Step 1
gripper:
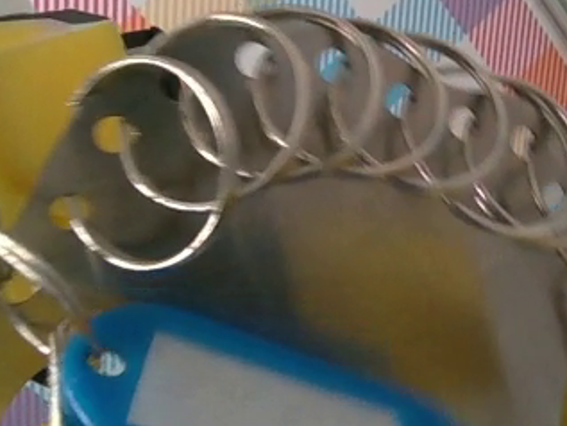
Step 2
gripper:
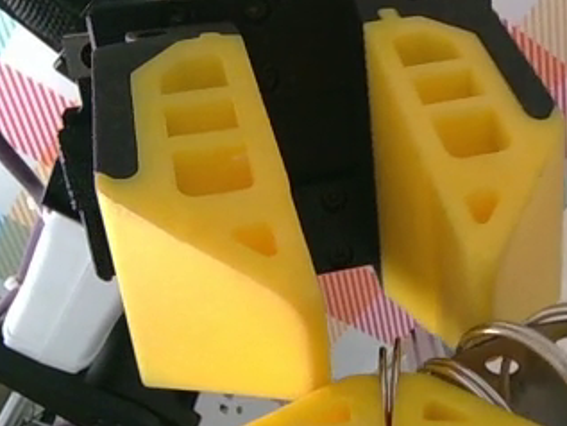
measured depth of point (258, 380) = 9.4 centimetres
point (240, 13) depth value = 14.1 centimetres
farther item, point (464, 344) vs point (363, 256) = point (363, 256)
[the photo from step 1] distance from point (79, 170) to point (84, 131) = 0.4 centimetres
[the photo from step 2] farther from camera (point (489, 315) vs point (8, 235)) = point (8, 235)
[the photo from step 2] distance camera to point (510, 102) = 11.0 centimetres
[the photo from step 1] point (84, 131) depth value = 8.0 centimetres
